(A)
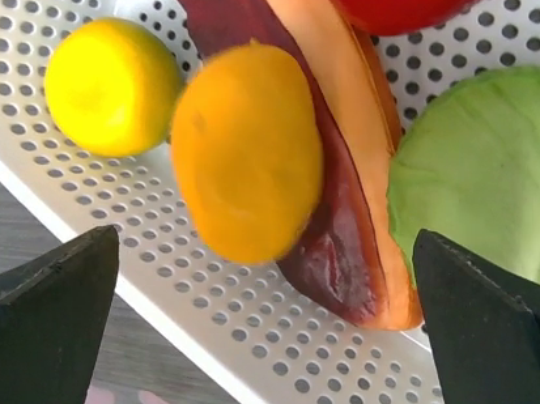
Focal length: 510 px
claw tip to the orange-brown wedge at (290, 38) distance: 4.9 inches.
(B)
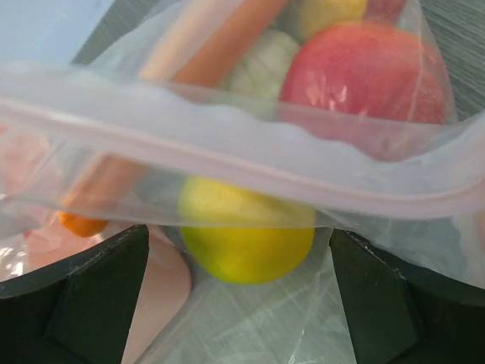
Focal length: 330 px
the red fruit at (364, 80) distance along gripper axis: 1.5 inches.
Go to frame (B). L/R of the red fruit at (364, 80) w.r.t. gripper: Right.
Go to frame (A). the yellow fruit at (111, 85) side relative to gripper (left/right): Left.
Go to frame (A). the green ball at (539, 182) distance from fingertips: 3.4 inches.
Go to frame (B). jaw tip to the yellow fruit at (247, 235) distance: 0.2 inches.
